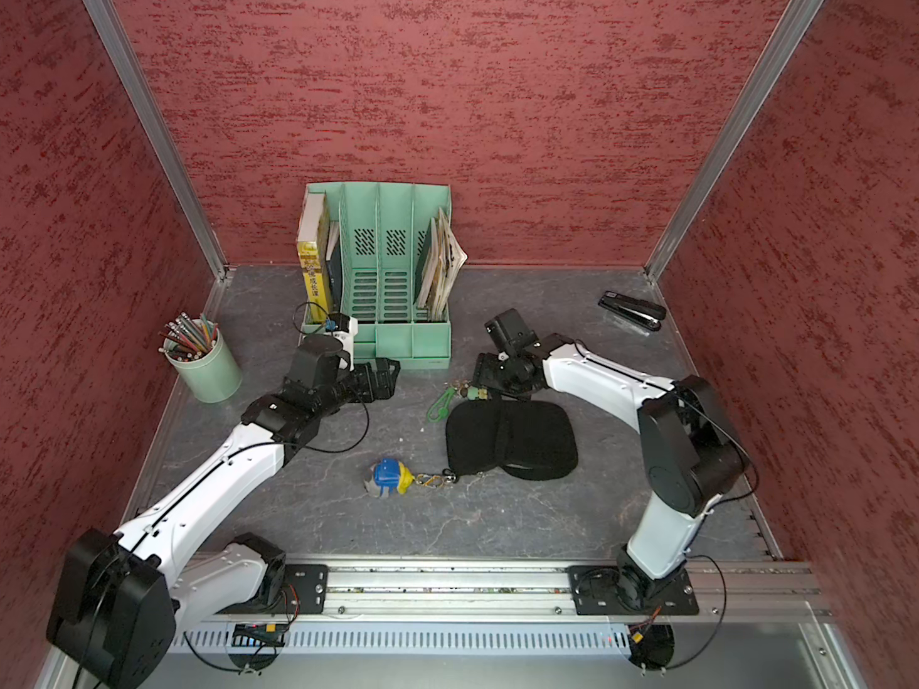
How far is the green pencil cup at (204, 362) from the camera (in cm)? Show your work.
Edges: (179, 377), (228, 348)
True size ≈ 11.9 cm
Apparent size = √((228 - 179)² + (377 - 348)²) = 57 px
Focal length ≈ 450 px
Depth = focal length × true size / apparent size = 450 × 11.9 / 57 = 93.9 cm
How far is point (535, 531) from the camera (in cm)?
82.2
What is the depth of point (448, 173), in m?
1.044
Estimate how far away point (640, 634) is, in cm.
72.3
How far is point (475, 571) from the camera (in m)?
0.784
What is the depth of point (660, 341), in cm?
109.1
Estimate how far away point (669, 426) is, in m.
0.484
